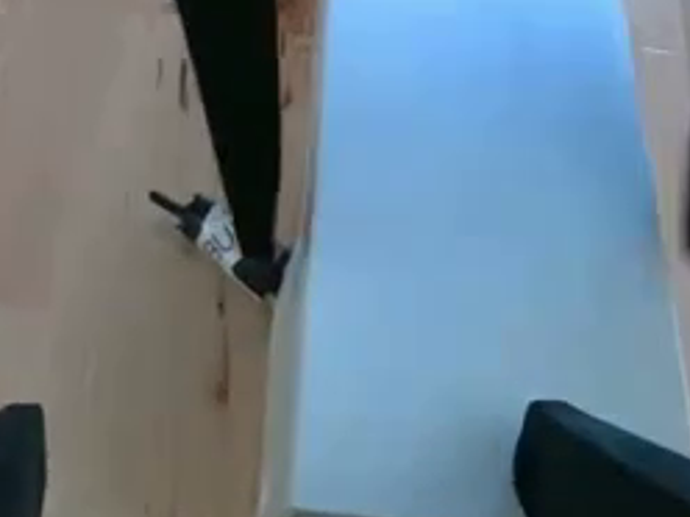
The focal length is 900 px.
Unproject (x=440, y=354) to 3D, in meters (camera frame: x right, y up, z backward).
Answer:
(0.012, -0.013, -0.120)

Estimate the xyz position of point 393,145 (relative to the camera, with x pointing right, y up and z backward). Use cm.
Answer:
(0.6, 1.6, -13.6)

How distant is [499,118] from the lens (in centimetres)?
14.4

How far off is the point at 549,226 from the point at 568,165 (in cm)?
1.3

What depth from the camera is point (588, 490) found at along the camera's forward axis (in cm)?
9.7

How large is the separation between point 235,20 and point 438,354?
4.9 centimetres

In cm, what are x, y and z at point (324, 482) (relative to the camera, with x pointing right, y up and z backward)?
(-0.3, -2.7, -10.7)

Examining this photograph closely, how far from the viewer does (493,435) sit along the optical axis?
11.6 centimetres

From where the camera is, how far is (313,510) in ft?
0.349

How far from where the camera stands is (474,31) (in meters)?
0.154

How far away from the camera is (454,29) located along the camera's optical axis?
153 mm

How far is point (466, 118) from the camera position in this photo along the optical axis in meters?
0.143

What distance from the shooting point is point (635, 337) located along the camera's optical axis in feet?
0.421

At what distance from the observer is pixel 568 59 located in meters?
0.155

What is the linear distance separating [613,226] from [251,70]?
61mm

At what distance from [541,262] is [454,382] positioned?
0.078 ft

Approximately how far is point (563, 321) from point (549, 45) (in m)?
0.053
